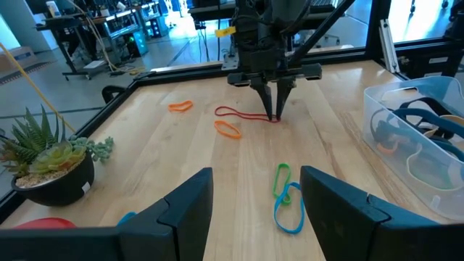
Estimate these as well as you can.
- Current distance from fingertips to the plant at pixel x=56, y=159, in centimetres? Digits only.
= 32.9
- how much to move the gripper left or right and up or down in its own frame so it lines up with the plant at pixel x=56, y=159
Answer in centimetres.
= left: 25.4 and down: 8.8
